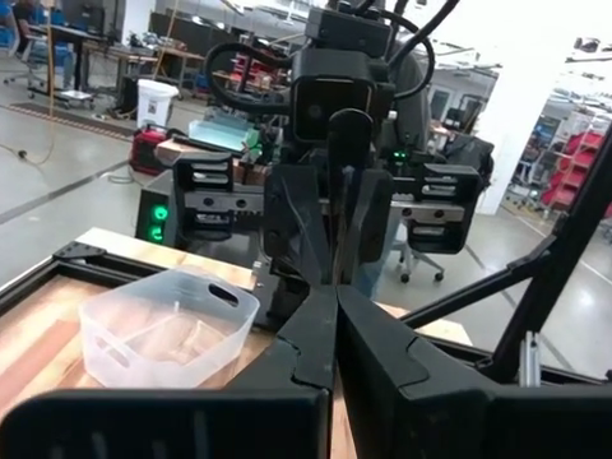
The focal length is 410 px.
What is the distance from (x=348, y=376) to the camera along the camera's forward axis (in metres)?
0.086

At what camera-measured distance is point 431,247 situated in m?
0.276

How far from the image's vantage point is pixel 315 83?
23.7cm

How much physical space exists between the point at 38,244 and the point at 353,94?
264.4cm

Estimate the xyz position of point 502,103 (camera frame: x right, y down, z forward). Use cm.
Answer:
(227.8, -145.4, 481.0)

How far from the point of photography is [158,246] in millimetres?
806

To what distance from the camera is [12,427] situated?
3.5cm

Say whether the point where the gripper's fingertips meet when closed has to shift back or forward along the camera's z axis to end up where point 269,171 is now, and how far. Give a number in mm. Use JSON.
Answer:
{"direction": "forward", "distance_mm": 129}

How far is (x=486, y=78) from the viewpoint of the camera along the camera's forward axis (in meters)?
4.941

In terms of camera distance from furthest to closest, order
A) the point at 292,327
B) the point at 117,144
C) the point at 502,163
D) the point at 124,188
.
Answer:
the point at 502,163 > the point at 117,144 > the point at 124,188 > the point at 292,327

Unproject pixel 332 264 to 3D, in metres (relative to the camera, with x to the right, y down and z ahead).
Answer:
(0.012, 0.016, 0.193)

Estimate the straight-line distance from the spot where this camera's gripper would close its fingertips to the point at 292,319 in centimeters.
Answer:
2.9

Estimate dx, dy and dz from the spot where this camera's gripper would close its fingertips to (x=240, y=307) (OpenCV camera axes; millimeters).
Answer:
(-103, 93, 483)

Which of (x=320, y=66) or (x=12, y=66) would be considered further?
(x=12, y=66)

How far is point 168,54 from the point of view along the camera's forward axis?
16.177ft

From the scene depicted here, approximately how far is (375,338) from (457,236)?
0.219 m

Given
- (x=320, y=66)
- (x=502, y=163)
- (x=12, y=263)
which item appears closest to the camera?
(x=320, y=66)

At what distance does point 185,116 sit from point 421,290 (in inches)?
137.70

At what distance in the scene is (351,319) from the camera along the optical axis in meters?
0.084

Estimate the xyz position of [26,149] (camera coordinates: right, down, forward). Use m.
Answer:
(-2.521, -0.717, 3.643)

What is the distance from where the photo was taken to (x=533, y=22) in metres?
4.563

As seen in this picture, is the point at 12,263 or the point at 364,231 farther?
the point at 12,263

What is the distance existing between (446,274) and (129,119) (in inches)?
170.27

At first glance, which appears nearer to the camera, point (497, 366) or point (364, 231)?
point (364, 231)

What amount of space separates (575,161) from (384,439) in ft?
20.090

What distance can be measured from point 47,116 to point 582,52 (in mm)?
6388

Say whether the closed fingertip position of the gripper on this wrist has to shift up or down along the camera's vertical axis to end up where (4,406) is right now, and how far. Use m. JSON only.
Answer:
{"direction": "down", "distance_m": 0.160}
